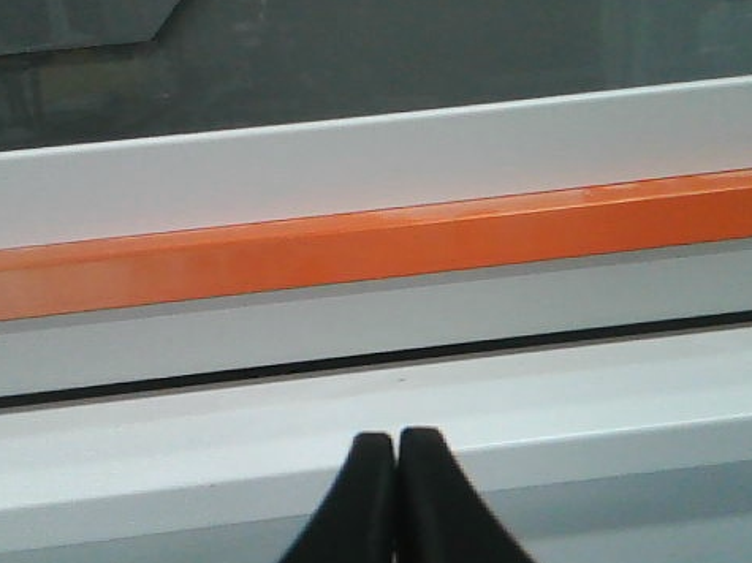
[request] How far away is the ledge at column 668, row 392 from the hand's fingertips?
[reply] approximately 20.6 cm
